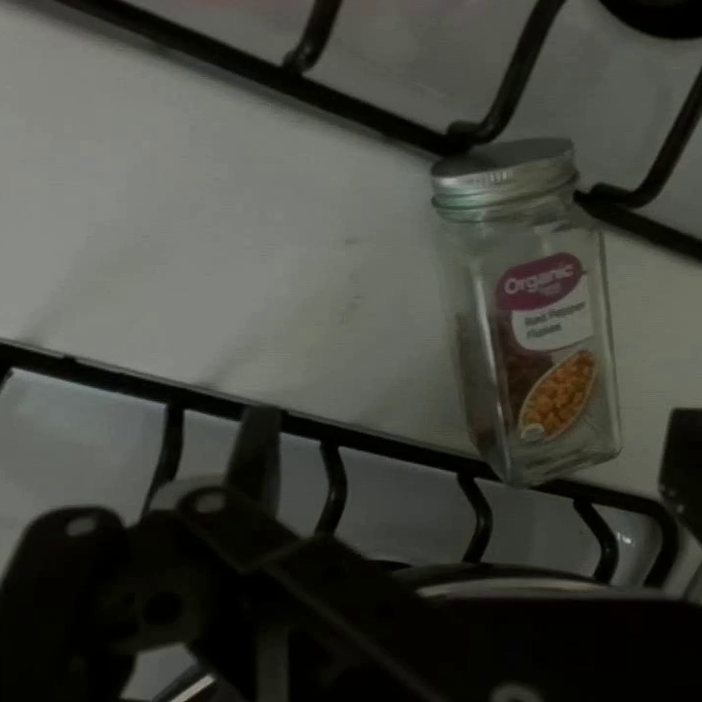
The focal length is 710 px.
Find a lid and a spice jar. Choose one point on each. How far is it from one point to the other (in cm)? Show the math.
Lid: pixel (513, 169), depth ≈ 19.5 cm
Spice jar: pixel (518, 235), depth ≈ 20.2 cm
Offset in the image plane ≈ 1.7 cm
Depth offset = 20.2 - 19.5 = 0.7 cm
Straight-line distance = sqrt(offset in the image plane^2 + depth offset^2) = sqrt(1.7^2 + 0.7^2) = 1.8 cm
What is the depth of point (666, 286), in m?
0.270
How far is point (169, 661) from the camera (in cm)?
30.5
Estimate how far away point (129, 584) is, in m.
0.107
